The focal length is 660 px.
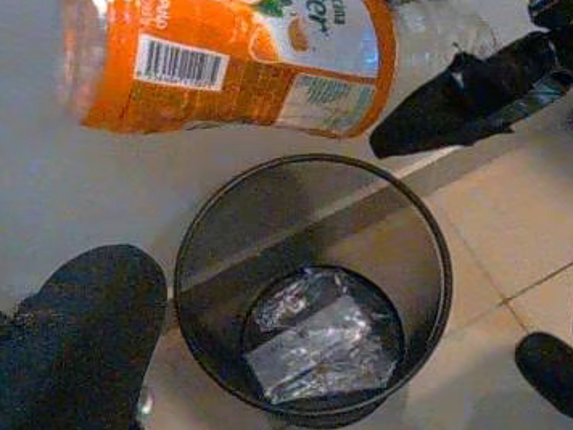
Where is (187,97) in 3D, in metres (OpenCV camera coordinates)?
(-0.027, -0.032, 0.185)

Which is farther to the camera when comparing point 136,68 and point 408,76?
point 408,76

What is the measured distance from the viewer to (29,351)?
7.0 centimetres

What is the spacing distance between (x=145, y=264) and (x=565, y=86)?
15.4 cm

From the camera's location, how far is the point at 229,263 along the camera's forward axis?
29.56 inches

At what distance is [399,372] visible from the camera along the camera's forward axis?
0.673 metres

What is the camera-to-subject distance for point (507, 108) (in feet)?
0.686

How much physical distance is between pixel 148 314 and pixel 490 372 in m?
0.790

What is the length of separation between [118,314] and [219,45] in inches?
4.43

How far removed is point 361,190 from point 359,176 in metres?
0.028

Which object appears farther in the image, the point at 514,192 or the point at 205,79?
the point at 514,192

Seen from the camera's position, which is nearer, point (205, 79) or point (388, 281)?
point (205, 79)

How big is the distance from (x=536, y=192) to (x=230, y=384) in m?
0.528

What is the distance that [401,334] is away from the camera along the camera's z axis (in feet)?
2.477

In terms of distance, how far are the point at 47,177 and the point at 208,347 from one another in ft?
0.814

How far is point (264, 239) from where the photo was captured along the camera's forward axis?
0.769 m

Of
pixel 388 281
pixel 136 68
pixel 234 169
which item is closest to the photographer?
pixel 136 68

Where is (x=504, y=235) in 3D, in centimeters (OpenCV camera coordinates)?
(29.4, 2.9, 87.5)

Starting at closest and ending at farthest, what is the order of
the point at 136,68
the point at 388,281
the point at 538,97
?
the point at 136,68 → the point at 538,97 → the point at 388,281

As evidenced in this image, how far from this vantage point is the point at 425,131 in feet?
0.745

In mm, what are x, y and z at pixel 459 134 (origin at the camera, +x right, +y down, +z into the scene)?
(59, -27, 223)

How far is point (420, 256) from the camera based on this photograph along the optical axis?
0.679 meters

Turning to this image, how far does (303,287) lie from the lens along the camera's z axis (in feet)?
2.654
